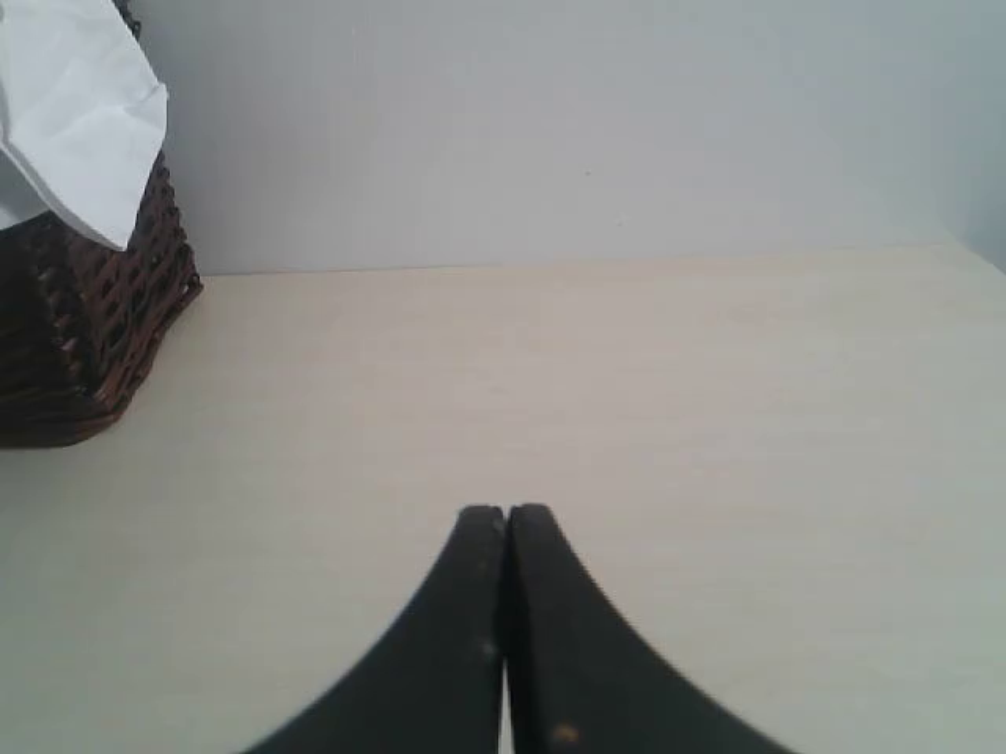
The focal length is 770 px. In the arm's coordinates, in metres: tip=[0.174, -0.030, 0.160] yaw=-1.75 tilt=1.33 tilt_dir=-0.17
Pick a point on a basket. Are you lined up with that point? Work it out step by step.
Basket: pixel (79, 314)
Spot straight below the gripper: below the image
Offset right in the image: about -0.242 m
Offset up in the image: about 0.302 m
Image right, in the arm's axes = (cos(yaw), sin(yaw)) = (cos(-1.75), sin(-1.75)) = (-0.178, -0.984)
Image up, in the arm's axes = (-sin(yaw), cos(yaw)) = (0.984, -0.178)
Move = offset right * image right + offset up * image up = -0.242 * (-0.178, -0.984) + 0.302 * (0.984, -0.178) = (0.340, 0.184) m
Goal = tip + move = (0.174, -0.030) + (0.340, 0.184) = (0.514, 0.154) m
Length of the move = sqrt(0.340^2 + 0.184^2) = 0.387 m
Lined up (within 0.02 m)? 0.387 >= 0.02, so no
